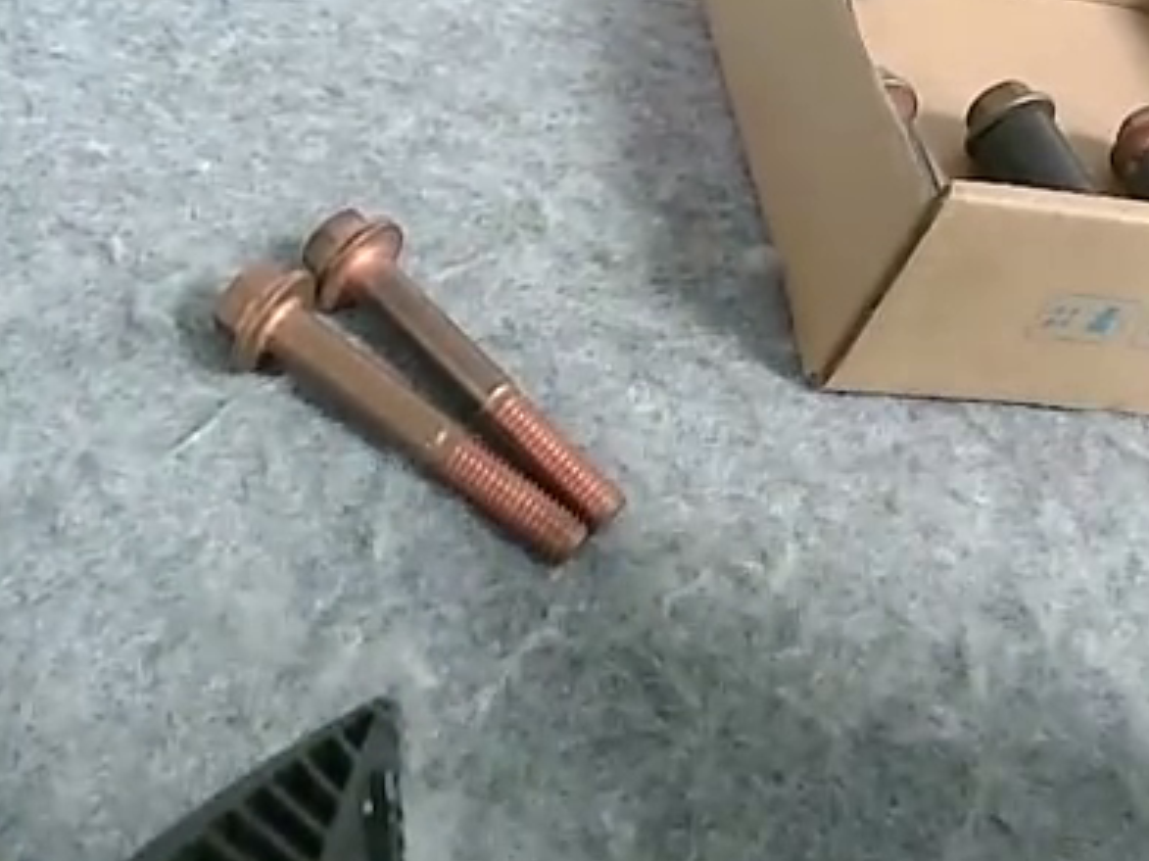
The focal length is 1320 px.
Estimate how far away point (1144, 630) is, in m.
0.25
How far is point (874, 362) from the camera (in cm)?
25.8
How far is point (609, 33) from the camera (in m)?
0.32
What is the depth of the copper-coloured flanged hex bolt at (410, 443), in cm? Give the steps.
Actual size ~ 6.7 cm
Endpoints: (231, 282), (517, 540)
Size in the image = sqrt((517 - 231)**2 + (540 - 282)**2) = 385 px
Distance = focal length * actual size / size in the image = 1320 * 6.7 / 385 = 23.0 cm
